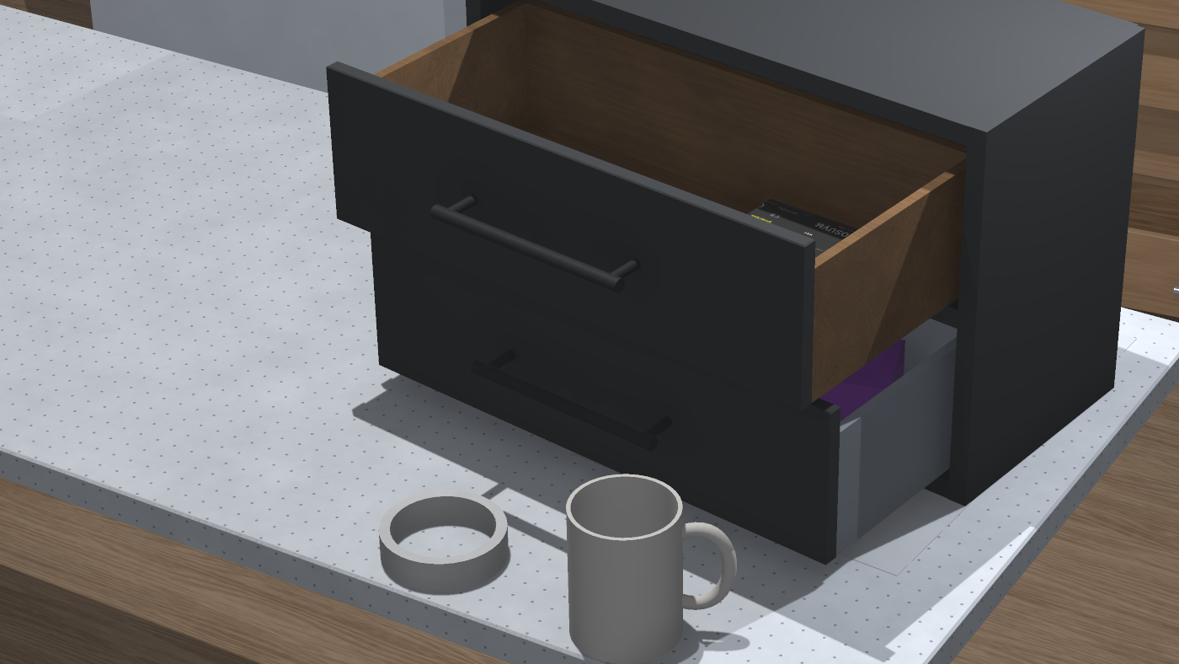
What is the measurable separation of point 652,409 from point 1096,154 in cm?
37.2

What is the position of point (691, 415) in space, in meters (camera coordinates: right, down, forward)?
(0.073, 0.059, 2.098)

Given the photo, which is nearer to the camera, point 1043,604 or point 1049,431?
point 1049,431

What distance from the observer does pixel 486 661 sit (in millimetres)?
3414

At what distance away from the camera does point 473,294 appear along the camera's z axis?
7.217 feet

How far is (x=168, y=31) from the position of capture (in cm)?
384.5

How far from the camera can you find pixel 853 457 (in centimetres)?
205.6

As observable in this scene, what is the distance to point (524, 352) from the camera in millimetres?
2190

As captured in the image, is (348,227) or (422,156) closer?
(422,156)

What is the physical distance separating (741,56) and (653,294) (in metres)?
0.21

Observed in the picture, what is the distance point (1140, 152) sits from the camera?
404.9cm

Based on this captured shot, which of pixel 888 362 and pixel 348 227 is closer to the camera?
pixel 888 362

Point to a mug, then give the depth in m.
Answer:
[632,568], 1.967 m

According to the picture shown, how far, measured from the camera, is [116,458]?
2235mm

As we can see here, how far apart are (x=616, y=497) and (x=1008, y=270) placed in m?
0.33

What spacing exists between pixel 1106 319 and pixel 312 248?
0.68m

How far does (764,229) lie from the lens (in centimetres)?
192.8

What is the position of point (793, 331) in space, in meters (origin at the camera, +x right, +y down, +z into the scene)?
(0.134, 0.000, 1.947)
